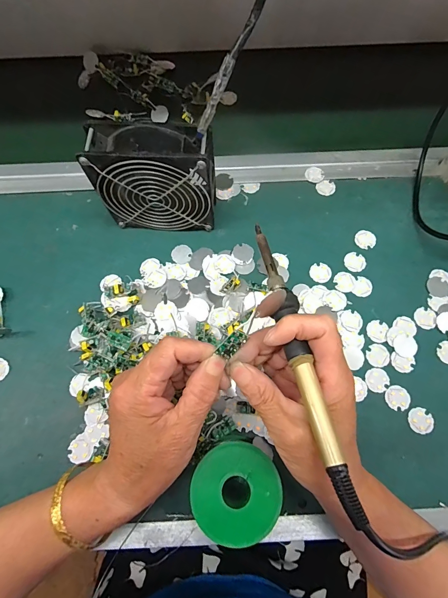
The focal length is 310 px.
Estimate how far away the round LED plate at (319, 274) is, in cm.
36.2
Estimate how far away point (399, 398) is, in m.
0.317
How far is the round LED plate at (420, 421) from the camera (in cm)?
31.2
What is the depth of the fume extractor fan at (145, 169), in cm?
33.3
